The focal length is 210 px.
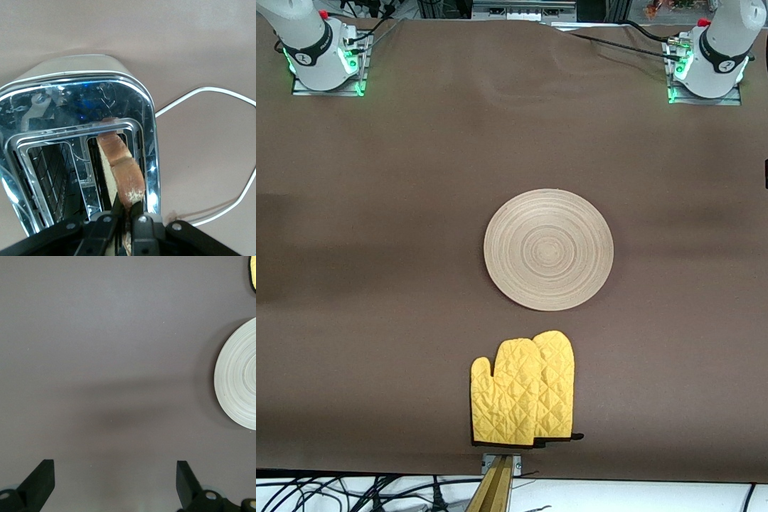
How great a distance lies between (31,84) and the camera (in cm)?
16.9

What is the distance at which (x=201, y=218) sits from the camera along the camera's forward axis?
1.780ft

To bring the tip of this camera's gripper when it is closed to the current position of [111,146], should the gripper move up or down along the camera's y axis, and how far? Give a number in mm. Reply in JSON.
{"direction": "up", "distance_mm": 45}

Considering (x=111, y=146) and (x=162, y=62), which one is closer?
(x=111, y=146)

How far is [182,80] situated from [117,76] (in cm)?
22.9

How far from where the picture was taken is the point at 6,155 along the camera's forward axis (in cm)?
18.7

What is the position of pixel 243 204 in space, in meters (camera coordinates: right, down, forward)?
(0.325, 0.215, 0.553)

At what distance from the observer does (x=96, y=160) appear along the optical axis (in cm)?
20.5

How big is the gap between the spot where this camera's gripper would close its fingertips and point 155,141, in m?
0.069

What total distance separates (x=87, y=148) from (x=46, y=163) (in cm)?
5.9

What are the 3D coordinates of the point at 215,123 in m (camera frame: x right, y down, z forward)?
(0.185, -0.009, 0.425)

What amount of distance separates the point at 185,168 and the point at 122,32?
1.024 feet

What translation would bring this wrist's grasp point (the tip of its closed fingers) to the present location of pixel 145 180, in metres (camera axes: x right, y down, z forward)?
(0.017, -0.003, 0.059)

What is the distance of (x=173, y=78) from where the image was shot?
0.370 metres

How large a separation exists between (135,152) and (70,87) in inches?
3.41

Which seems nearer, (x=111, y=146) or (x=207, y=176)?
(x=111, y=146)

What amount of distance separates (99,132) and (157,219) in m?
0.091

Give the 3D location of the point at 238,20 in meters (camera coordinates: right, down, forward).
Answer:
(0.193, -0.189, 0.346)

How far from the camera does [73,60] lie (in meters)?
0.259

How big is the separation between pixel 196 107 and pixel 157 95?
0.281 ft

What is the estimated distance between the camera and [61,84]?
0.558ft

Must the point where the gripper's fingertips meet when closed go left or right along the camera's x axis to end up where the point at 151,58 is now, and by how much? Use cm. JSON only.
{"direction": "right", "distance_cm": 3.8}

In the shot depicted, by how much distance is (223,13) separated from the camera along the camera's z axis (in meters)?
0.337

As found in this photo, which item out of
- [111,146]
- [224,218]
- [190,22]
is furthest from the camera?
[224,218]

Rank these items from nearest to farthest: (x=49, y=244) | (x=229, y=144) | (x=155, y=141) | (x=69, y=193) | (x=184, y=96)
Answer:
(x=49, y=244) < (x=155, y=141) < (x=69, y=193) < (x=184, y=96) < (x=229, y=144)

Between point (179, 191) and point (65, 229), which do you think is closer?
point (65, 229)

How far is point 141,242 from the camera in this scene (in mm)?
91
